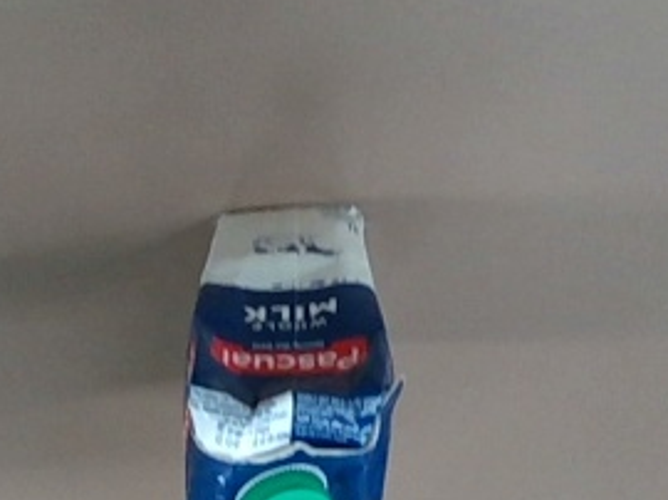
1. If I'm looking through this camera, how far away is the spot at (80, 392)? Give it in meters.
0.527 m
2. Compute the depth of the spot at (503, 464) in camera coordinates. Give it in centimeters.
55.0 cm
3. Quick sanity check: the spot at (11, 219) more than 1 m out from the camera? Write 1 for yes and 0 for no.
0
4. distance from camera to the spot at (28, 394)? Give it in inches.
20.8 in
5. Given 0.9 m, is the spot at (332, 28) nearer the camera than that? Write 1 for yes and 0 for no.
1
